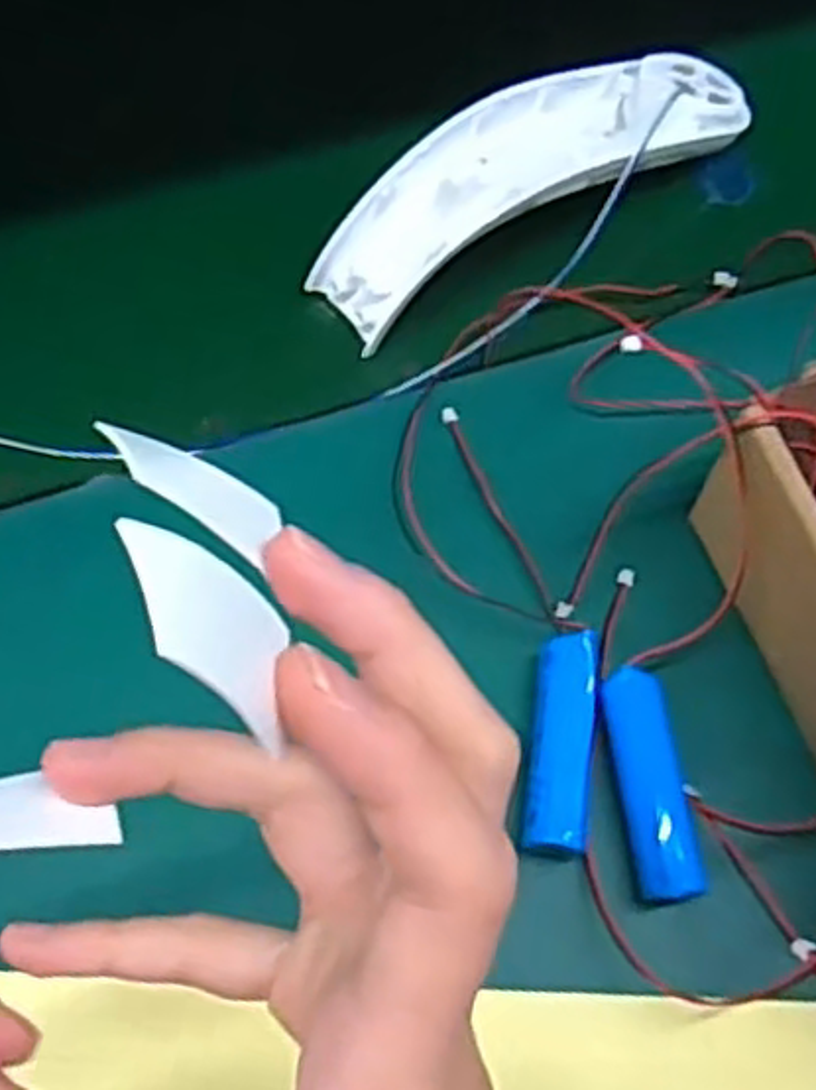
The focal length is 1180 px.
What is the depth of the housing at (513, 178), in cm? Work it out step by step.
Endpoints: (314, 294), (708, 61)
Real span ≈ 18.1 cm
Span in pixels = sqrt((708 - 314)^2 + (294 - 61)^2) = 458 px
Distance from the camera = focal length * real span / span in pixels = 1180 * 18.1 / 458 = 46.6 cm
